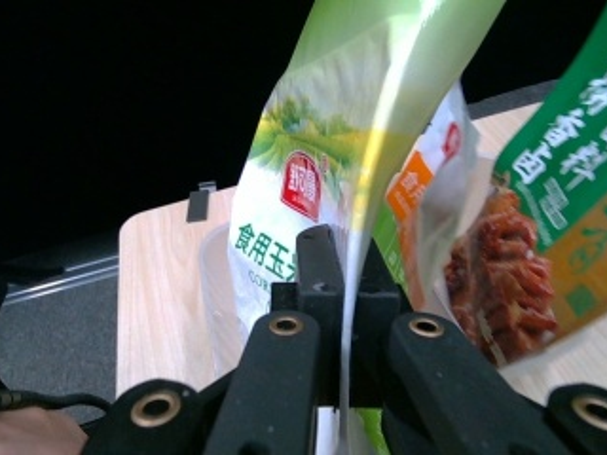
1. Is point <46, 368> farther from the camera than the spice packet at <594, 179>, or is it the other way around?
point <46, 368>
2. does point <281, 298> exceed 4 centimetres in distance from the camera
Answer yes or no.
Yes
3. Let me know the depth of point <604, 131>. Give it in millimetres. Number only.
226
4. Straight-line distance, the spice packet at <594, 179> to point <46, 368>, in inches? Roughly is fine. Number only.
47
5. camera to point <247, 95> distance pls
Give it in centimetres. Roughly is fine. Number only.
91
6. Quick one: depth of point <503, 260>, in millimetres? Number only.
269
